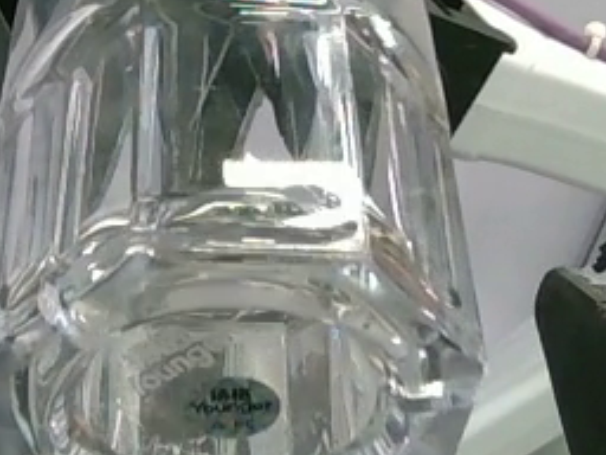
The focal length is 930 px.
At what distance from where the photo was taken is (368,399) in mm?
121

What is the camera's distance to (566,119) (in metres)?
0.378

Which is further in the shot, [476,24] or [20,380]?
[476,24]

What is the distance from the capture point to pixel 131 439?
12.2 cm

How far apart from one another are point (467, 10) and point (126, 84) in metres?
0.255

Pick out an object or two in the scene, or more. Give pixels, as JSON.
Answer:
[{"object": "glass", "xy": [226, 216]}]

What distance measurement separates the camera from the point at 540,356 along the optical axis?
1.625 feet

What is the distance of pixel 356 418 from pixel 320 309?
1.9cm

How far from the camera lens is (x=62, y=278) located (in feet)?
0.362

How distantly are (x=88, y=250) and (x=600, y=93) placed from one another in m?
0.310

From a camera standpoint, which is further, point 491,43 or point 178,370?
point 491,43

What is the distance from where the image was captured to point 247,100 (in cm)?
12.7

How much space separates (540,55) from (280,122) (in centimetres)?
26.2

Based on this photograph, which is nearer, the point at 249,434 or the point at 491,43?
the point at 249,434

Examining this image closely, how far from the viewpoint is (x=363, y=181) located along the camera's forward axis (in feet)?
0.399

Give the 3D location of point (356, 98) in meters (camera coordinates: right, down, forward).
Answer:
(0.008, -0.018, 0.131)

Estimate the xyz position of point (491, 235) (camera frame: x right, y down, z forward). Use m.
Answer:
(0.169, 0.007, 0.834)

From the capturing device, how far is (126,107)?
0.128 m
